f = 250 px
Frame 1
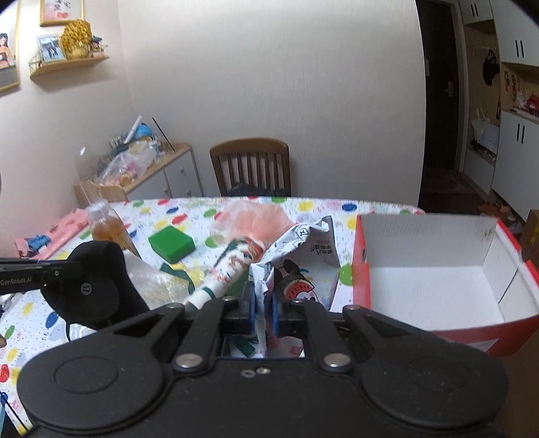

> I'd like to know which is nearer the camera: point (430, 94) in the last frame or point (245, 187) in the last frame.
Closer: point (245, 187) in the last frame
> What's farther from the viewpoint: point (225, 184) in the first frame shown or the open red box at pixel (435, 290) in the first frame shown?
Point (225, 184) in the first frame shown is further.
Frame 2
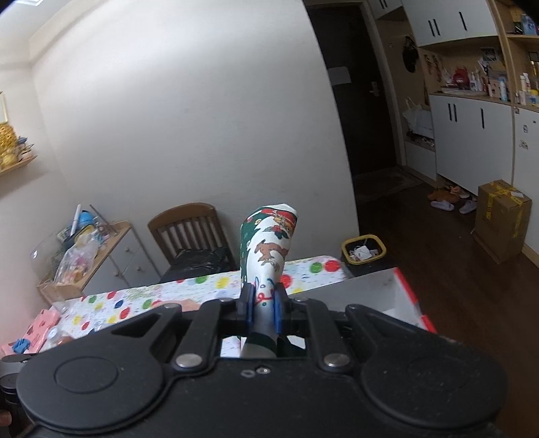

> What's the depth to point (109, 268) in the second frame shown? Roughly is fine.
Looks like 1.0 meters.
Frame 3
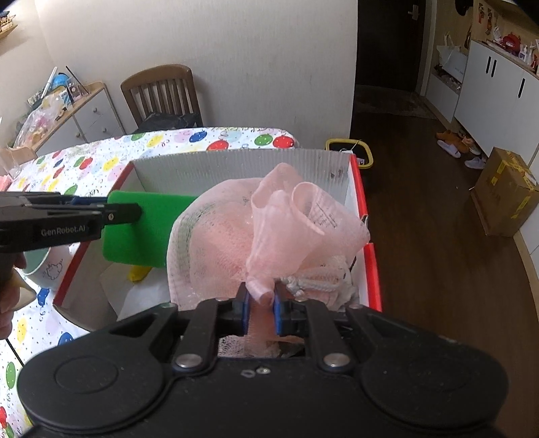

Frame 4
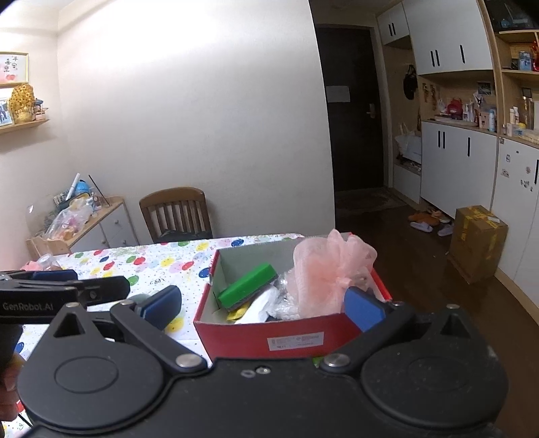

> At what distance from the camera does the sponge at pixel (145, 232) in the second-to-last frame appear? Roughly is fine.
Around 0.2 meters.
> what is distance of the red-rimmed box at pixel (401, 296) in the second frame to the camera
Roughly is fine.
It's about 0.4 meters away.
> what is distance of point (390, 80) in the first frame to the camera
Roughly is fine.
That's 0.9 meters.
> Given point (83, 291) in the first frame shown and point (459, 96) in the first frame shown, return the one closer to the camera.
Pretty sure it's point (83, 291) in the first frame shown.
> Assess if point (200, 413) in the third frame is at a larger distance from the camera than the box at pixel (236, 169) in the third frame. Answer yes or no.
no
